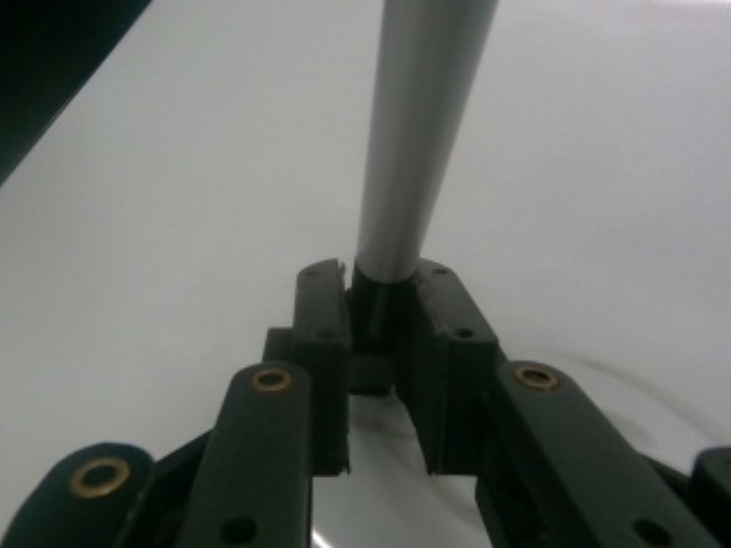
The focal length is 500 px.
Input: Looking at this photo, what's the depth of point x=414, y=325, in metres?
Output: I'd say 0.092 m.
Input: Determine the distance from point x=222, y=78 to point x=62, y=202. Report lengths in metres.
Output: They're about 0.080 m apart.
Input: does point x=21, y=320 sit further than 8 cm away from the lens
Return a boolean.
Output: true
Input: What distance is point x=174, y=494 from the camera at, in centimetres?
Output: Roughly 6.2 cm from the viewpoint.
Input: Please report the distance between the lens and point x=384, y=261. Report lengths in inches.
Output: Point x=384, y=261 sits about 3.6 in away.
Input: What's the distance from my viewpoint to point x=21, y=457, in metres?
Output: About 0.140 m from the camera.
